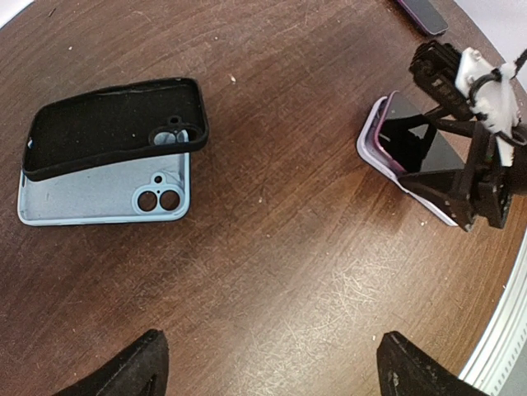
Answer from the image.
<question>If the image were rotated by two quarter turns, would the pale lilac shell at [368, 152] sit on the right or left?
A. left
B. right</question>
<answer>A. left</answer>
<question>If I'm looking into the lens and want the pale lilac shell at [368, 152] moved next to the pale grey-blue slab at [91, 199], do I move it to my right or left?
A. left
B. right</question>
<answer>B. right</answer>
